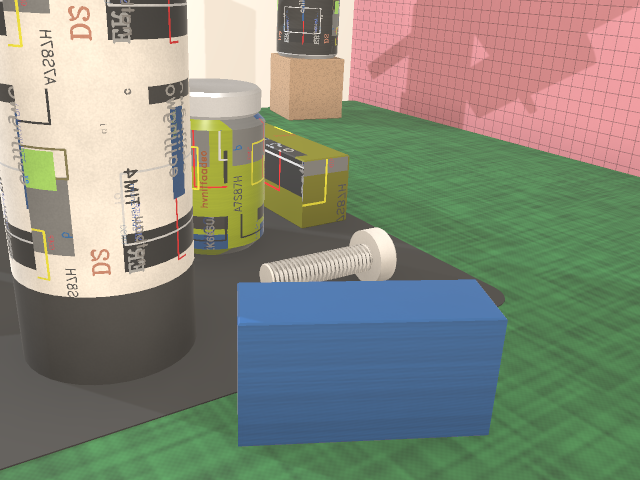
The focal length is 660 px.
distance from camera to the bolt at (356,258) in centimeters? Close to 35.6 centimeters.
distance from camera to the block at (365,360) in centimeters? Close to 23.1 centimeters.
distance from camera to the jar at (226,164) in centimeters? Close to 37.4 centimeters.
distance from camera to the spot at (52,30) in centimeters? Close to 21.8 centimeters.
distance from camera to the spot at (406,133) in centimeters? Close to 74.6 centimeters.
distance from camera to the box at (306,87) in centimeters? Close to 77.9 centimeters.
Which object has the greater depth, the spot at (72,39) or the spot at (164,246)? Looks like the spot at (164,246).
How far away from the viewer does the spot at (290,359) sit in centimeters? I'd say 22.7 centimeters.
